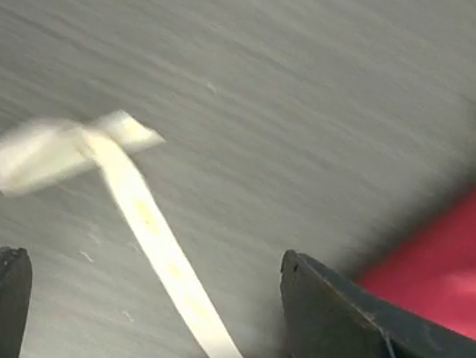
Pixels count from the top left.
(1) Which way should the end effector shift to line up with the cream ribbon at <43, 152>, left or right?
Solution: Left!
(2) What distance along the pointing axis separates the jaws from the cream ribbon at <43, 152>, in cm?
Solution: 20.3 cm from the fingertips.
